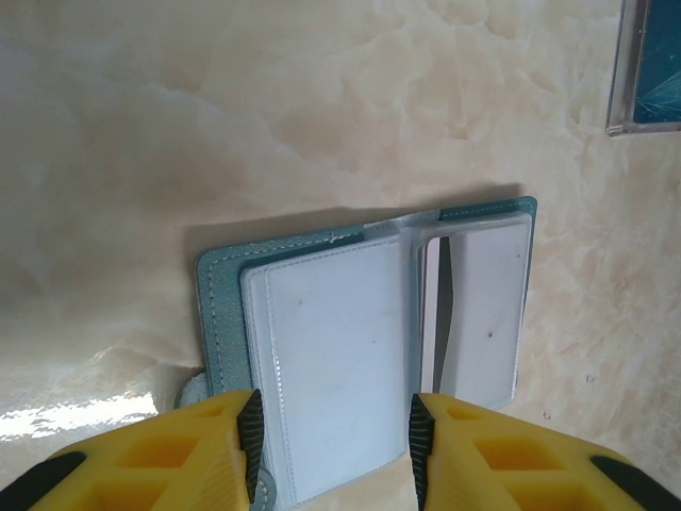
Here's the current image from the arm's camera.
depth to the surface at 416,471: 8.8 cm
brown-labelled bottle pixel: brown-labelled bottle not found
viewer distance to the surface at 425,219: 16.9 cm
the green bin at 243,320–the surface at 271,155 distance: not in view
